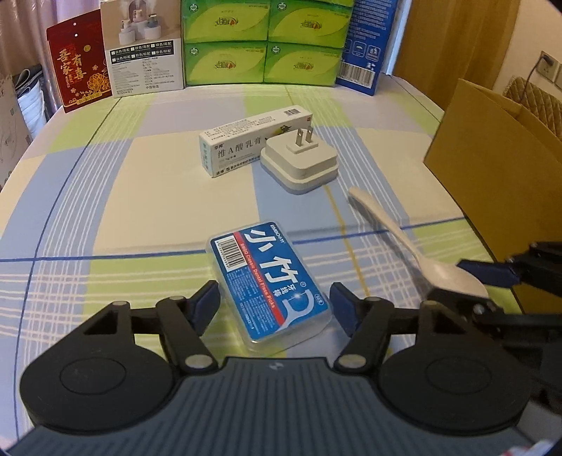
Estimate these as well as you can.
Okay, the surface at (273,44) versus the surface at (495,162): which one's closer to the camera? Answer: surface at (495,162)
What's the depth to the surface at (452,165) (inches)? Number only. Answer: 10.0
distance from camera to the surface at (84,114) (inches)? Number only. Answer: 12.4
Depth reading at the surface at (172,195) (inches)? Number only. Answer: 8.9
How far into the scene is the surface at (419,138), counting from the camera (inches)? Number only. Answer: 13.7
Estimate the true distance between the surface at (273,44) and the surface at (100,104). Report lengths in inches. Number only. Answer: 11.9
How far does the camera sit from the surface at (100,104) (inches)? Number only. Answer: 13.2
